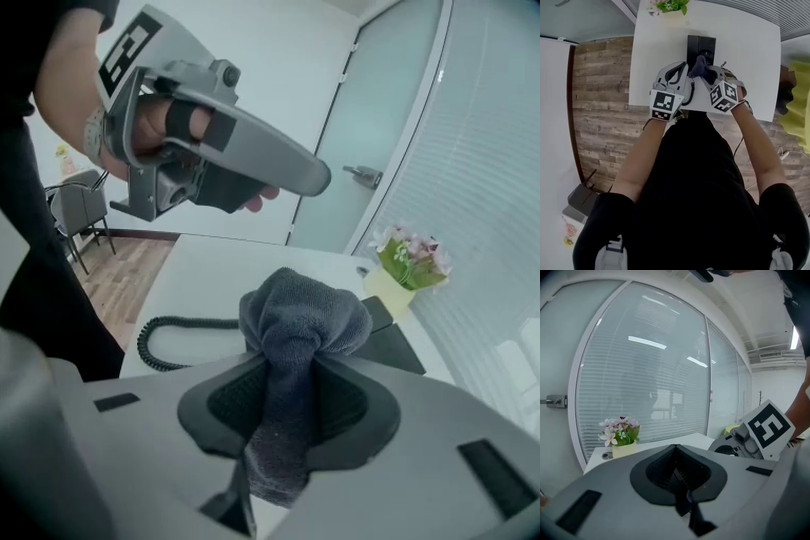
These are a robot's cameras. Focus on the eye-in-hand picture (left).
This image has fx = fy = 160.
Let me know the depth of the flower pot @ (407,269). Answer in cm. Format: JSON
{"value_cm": 26.9}
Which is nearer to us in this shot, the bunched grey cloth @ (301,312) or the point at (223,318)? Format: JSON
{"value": "bunched grey cloth @ (301,312)"}
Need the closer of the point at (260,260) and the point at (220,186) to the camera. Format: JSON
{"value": "point at (220,186)"}
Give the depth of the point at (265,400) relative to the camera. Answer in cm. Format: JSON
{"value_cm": 8.3}
